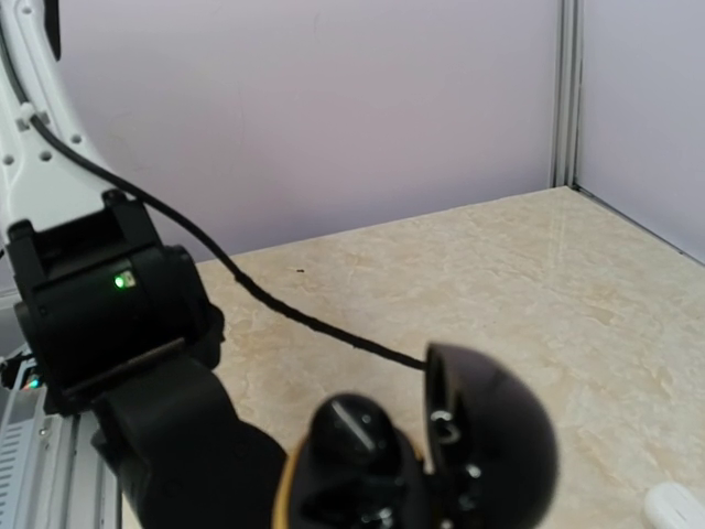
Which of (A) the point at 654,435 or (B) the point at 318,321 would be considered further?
(B) the point at 318,321

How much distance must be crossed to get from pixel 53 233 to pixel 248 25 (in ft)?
1.839

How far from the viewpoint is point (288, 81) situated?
757 mm

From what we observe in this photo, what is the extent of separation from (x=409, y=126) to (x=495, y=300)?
334mm

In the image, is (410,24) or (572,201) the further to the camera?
(572,201)

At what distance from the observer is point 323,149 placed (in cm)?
81.7

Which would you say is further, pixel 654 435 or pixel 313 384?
pixel 313 384

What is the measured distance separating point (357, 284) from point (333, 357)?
5.58 inches

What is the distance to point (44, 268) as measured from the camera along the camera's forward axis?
0.228 meters

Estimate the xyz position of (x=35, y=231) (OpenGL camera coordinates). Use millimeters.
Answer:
(-139, 15, -232)

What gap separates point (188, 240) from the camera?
0.815 metres

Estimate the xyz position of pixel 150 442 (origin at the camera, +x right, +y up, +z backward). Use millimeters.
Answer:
(-64, -58, -174)

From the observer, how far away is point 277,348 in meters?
0.593

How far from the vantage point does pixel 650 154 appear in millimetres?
757

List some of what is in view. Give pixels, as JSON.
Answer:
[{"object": "black earbud", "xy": [347, 432]}, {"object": "raised lid", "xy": [491, 439]}]

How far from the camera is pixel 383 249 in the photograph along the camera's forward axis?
2.516 ft

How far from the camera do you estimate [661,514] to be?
1.138 ft

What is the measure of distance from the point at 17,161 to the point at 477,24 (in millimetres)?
731
